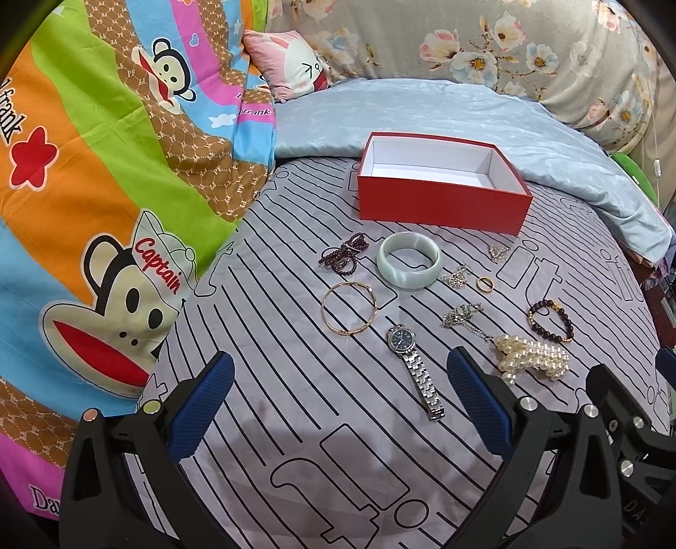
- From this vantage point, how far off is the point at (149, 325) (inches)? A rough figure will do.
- 9 inches.
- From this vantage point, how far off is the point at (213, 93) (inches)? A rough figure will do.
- 19 inches.
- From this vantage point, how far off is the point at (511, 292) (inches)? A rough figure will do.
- 9 inches.
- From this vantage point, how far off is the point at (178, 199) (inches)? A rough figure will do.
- 13 inches.
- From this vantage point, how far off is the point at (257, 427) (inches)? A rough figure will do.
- 7 inches.
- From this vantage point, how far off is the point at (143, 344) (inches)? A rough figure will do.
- 9 inches.
